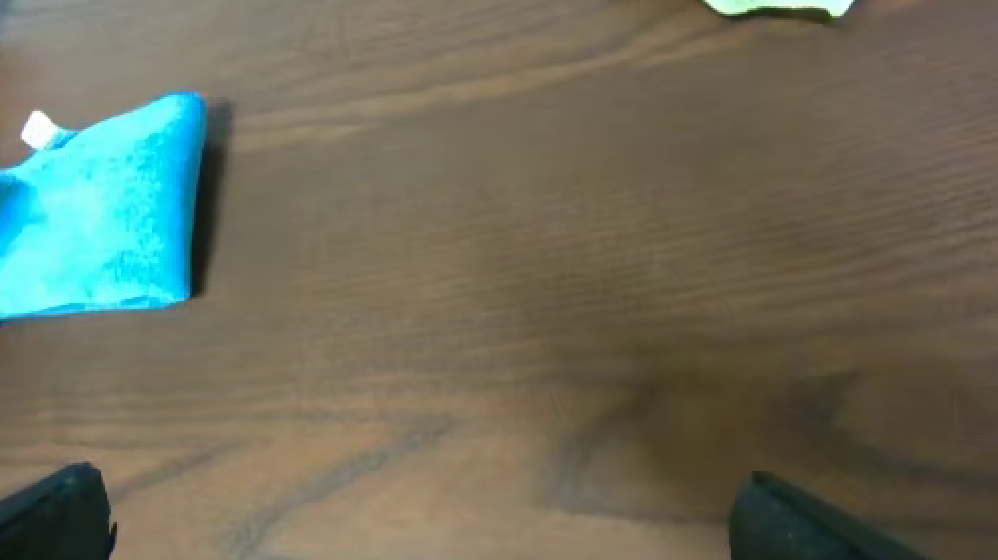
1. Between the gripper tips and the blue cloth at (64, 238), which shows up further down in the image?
In the image, the gripper tips appear further down.
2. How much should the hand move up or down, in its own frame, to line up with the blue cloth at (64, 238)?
It's 4.8cm down.
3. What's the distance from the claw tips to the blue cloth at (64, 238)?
The gap is 31.5cm.
